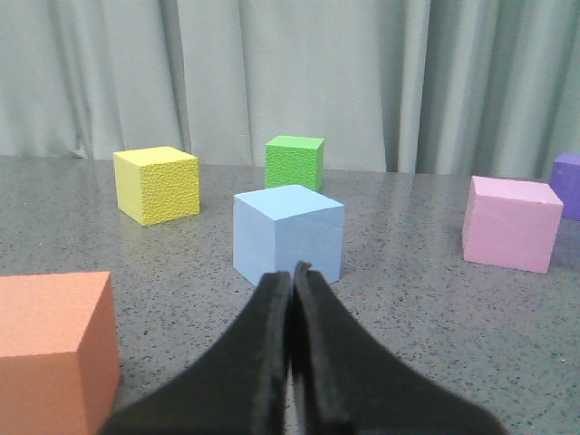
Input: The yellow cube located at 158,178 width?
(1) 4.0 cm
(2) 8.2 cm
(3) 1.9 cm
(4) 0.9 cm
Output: (2) 8.2 cm
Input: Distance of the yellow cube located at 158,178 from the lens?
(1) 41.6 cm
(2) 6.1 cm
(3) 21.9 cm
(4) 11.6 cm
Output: (1) 41.6 cm
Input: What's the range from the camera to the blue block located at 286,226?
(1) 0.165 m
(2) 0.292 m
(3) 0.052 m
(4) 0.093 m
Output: (2) 0.292 m
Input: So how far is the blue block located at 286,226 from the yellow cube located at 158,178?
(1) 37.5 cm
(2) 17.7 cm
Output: (2) 17.7 cm
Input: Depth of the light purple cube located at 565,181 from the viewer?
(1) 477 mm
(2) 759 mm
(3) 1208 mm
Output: (1) 477 mm
